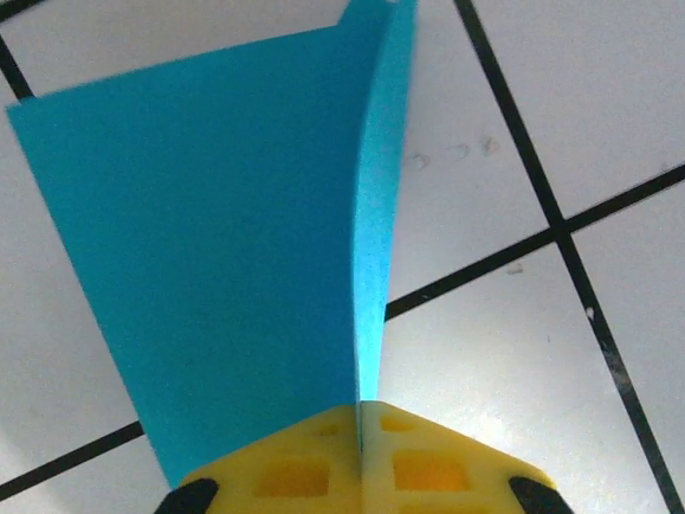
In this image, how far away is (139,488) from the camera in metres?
0.120

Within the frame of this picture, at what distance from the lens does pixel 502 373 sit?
0.116m

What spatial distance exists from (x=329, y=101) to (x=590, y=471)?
114 mm

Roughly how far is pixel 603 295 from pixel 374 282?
0.057m

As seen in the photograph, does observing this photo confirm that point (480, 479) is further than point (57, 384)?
No

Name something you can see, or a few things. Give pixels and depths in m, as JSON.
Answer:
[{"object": "slim turquoise-blue paper dart", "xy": [208, 230], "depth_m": 0.107}]

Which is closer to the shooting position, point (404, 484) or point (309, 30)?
point (404, 484)

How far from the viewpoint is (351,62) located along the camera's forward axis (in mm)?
103

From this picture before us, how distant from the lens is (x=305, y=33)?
4.12 inches

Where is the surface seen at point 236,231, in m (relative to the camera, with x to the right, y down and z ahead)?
(-0.024, -0.006, 0.107)

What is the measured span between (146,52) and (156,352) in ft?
0.229

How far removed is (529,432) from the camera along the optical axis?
118 mm

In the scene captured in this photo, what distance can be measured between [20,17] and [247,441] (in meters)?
0.111

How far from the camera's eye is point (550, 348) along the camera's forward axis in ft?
0.378

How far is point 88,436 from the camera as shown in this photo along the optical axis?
0.118 metres

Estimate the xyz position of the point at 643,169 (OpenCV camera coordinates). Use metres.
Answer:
(0.072, -0.021, 0.110)

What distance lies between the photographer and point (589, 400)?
0.117m
